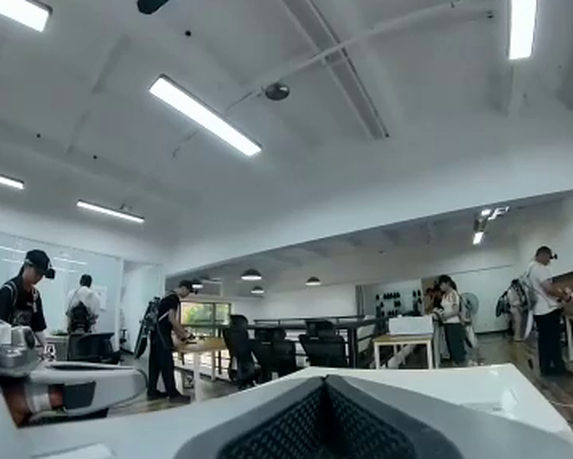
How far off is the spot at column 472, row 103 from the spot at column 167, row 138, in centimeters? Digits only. 413.7
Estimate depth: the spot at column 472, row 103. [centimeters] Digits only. 227.5
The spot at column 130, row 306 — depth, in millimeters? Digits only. 5221
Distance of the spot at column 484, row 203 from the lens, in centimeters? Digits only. 205.9
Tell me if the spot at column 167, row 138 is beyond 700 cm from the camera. No.
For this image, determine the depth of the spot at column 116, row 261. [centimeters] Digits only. 473.4
